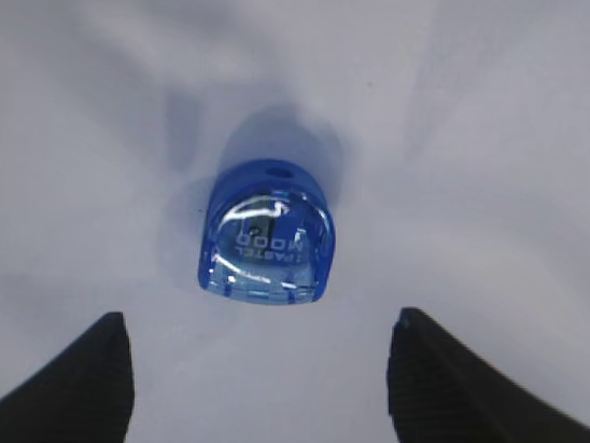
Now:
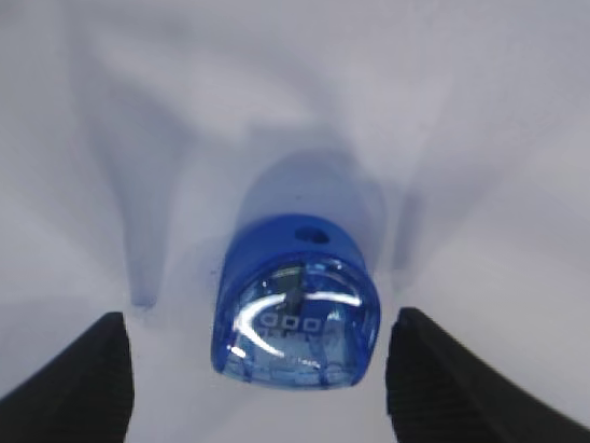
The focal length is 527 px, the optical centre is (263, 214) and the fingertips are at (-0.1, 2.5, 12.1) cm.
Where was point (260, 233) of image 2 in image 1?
[237, 174]
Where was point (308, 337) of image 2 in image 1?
[275, 255]
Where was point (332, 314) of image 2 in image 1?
[295, 236]
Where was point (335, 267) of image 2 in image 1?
[298, 197]
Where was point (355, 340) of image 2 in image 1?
[315, 258]
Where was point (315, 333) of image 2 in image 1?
[281, 251]
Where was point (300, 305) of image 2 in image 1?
[269, 229]
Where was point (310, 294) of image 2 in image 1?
[277, 219]
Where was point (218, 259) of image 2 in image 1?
[203, 198]
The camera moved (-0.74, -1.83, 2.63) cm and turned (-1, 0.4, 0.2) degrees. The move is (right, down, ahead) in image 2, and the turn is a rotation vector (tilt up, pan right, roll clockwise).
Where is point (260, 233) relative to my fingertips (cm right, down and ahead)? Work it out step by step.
Match in image 1: (237, 174)
Lens distortion: small
With the camera's turn undone = (237, 174) rotated by (1, -0.4, -0.2) degrees = (233, 165)
Parallax in y = 165 - 233 = -68 px
Pixels from centre = 165 - 214 = -49 px
Depth = (focal length * move down - pixels from centre * move ahead) / parallax = (527 * (-1.83) - (-49) * 2.63) / (-68) = (-964.41 - (-128.87)) / (-68) = -835.54 / (-68) = 12.3 cm
Right of the camera = (x - centre x) * depth / focal length = (260 - 263) * 12.3 / 527 = -0.1 cm
Down from the camera = (y - centre y) * depth / focal length = (233 - 214) * 12.3 / 527 = 0.4 cm
Offset = (right, down, depth) - fingertips = (-0.1, 0.4, 12.3) - (-0.1, 2.5, 12.1) = (0.0, -2.1, 0.2) cm
Between the fingers? no
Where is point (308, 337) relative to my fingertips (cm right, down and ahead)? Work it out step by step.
Match in image 1: (275, 255)
Lens distortion: small
With the camera's turn undone = (275, 255) rotated by (1, -0.4, -0.2) degrees = (271, 246)
Parallax in y = 246 - 337 = -91 px
Pixels from centre = 246 - 214 = 32 px
Depth = (focal length * move down - pixels from centre * move ahead) / parallax = (527 * (-1.83) - 32 * 2.63) / (-91) = (-964.41 - 84.16) / (-91) = -1048.57 / (-91) = 11.5 cm
Right of the camera = (x - centre x) * depth / focal length = (308 - 263) * 11.5 / 527 = 1.0 cm
Down from the camera = (y - centre y) * depth / focal length = (337 - 214) * 11.5 / 527 = 2.7 cm
Offset = (right, down, depth) - fingertips = (1.0, 2.7, 11.5) - (-0.1, 2.5, 12.1) = (1.1, 0.2, -0.6) cm
Between the fingers? yes
